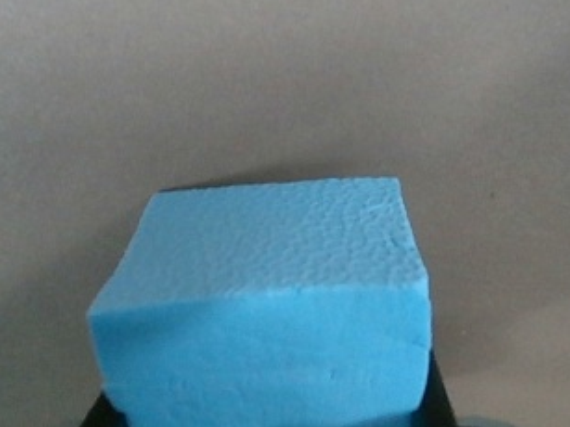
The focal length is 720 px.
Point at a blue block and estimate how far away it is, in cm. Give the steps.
Pixel: (259, 320)
Edge pixels: (104, 380), (428, 365)
Size in the image = √((428 − 104)² + (380 − 365)²) = 324 px
Physical size ≈ 5.7 cm
Distance from the camera = focal length × physical size ÷ size in the image = 720 × 5.7 ÷ 324 = 12.7 cm
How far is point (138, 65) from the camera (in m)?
0.166
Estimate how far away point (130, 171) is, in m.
0.173
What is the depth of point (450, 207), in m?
0.176
